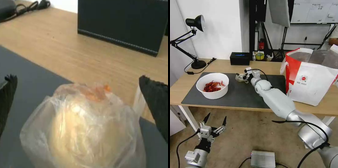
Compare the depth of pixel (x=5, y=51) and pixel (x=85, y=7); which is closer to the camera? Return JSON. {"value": "pixel (x=5, y=51)"}
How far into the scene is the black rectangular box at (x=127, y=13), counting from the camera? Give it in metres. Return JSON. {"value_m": 0.332}
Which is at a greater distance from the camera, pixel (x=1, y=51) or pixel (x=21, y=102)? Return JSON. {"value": "pixel (x=1, y=51)"}
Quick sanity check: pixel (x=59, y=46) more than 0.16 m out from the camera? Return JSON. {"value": true}
